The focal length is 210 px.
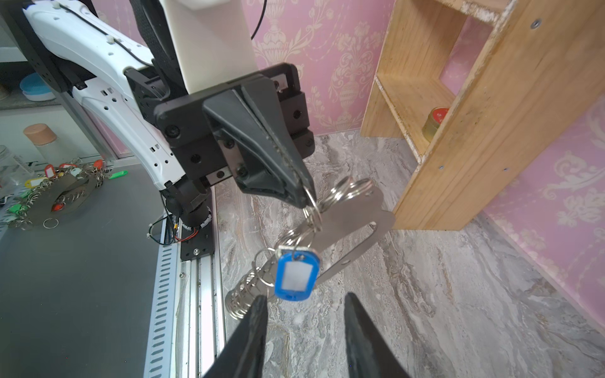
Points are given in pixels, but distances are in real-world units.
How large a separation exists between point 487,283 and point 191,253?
2.193 ft

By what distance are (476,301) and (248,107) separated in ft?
1.918

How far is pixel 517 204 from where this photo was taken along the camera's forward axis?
0.547 m

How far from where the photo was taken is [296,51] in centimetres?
65.1

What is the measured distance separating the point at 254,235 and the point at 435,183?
41.9cm

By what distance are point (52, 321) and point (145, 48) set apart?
48.8cm

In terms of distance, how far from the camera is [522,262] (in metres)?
0.514

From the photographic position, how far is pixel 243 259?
1.591 ft

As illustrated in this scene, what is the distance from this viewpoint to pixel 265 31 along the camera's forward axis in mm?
593

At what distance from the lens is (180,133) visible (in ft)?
0.420

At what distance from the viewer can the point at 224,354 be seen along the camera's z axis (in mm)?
62

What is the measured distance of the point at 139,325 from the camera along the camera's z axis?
0.392 m

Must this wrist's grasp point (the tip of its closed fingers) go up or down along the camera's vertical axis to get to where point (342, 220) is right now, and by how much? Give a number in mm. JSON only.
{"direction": "up", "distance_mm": 33}

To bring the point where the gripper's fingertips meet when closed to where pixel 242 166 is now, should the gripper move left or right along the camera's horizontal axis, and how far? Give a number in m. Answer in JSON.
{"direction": "left", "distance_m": 0.041}

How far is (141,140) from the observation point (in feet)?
1.234

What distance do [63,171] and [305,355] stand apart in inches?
30.93

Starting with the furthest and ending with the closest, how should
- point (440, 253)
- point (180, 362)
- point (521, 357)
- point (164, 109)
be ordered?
point (440, 253)
point (521, 357)
point (180, 362)
point (164, 109)

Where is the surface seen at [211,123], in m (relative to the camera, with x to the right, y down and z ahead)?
(-0.056, -0.034, 0.128)

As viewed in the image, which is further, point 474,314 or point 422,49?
point 422,49

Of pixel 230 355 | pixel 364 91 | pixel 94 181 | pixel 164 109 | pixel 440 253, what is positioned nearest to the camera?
pixel 230 355

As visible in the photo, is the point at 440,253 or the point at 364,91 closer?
the point at 440,253

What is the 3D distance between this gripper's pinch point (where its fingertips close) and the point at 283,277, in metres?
0.014

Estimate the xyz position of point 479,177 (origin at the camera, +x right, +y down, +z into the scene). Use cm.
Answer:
(35.0, -1.2, 42.4)

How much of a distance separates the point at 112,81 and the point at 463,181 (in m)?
0.599

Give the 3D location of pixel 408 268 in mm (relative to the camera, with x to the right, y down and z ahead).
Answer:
(239, 182, 489)

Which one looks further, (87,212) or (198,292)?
(87,212)

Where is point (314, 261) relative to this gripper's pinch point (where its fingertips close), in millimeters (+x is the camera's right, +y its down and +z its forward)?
(6, -17, 4)
